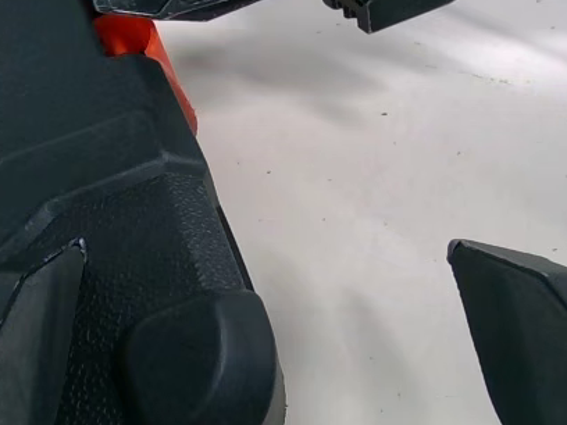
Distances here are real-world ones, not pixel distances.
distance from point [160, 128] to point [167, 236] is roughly 2.8 centimeters
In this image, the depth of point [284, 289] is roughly 16.8 centimeters.
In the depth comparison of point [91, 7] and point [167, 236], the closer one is point [167, 236].
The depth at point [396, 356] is 15.7 centimeters.
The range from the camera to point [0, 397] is 6.2 centimeters.
